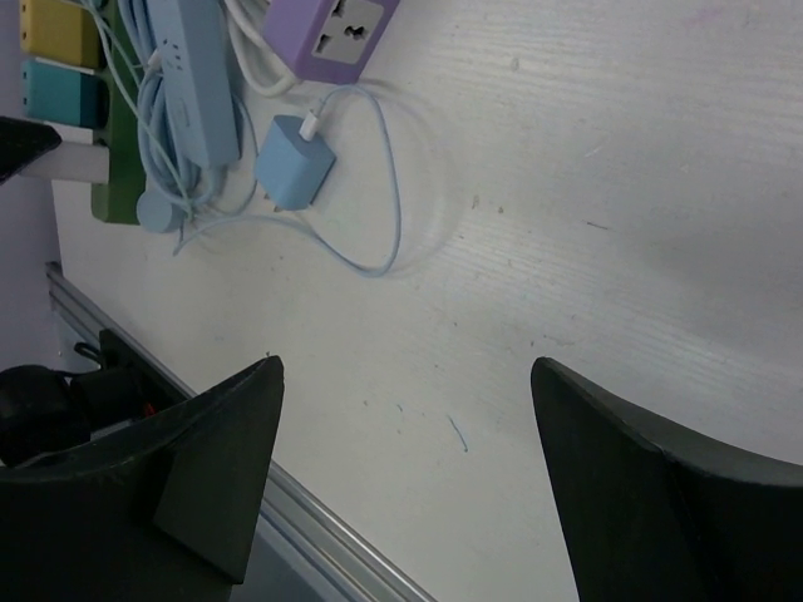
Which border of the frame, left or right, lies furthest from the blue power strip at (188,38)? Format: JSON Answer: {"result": "right"}
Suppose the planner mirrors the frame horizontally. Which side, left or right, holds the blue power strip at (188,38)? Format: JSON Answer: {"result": "right"}
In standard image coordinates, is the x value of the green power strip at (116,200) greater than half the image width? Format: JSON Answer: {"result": "no"}
